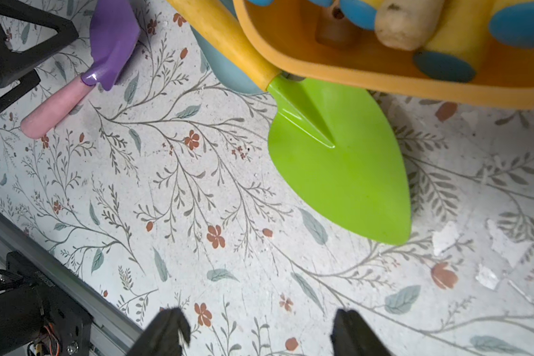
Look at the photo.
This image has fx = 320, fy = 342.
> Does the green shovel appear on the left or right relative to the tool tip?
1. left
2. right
2
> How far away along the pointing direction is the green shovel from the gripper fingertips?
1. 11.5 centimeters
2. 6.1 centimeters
1
